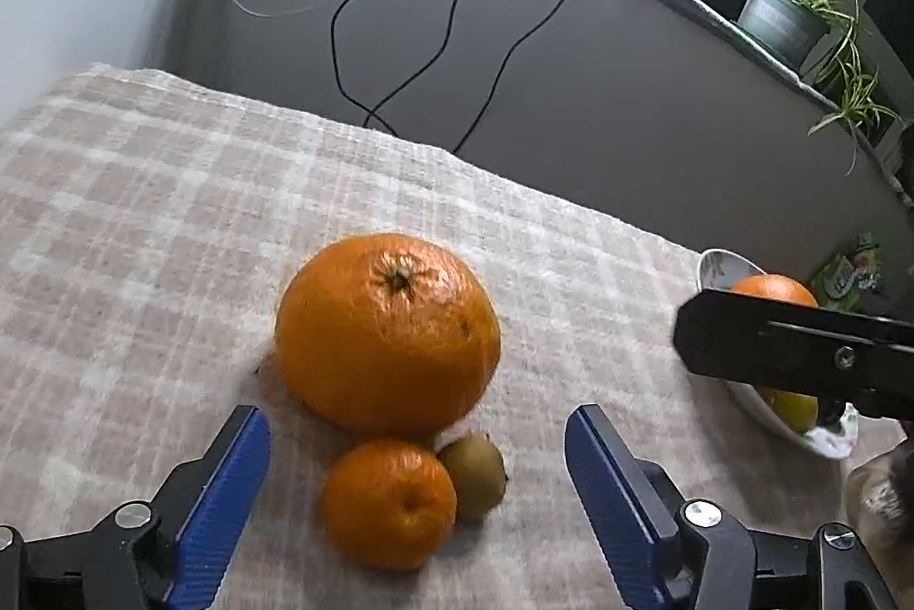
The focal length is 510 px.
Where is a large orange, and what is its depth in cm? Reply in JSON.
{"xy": [388, 335], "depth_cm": 13.7}
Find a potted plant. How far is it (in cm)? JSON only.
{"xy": [790, 9], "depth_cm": 51.6}
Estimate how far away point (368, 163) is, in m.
0.281
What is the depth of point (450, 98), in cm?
56.2
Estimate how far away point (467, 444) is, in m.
0.157
